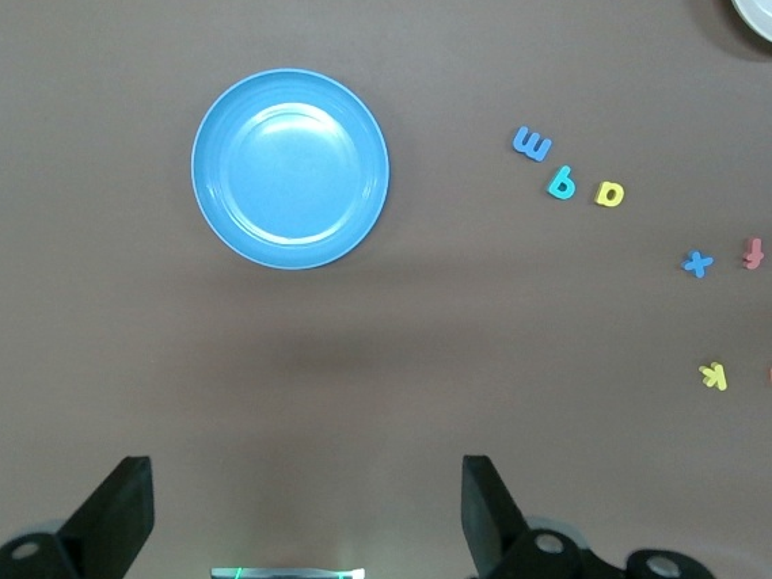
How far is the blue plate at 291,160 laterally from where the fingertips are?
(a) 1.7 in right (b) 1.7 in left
(b) 1.7 in left
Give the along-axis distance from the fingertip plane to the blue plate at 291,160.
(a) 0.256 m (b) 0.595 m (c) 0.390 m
(c) 0.390 m
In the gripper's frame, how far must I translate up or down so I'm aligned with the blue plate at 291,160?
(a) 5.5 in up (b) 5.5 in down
(a) 5.5 in up
